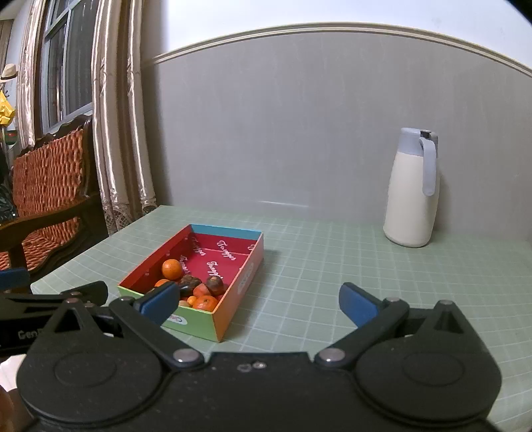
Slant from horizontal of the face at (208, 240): 86°
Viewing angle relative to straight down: 68°
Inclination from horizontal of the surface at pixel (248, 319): 0°
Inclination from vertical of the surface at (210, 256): 89°
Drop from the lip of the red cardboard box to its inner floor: 5cm
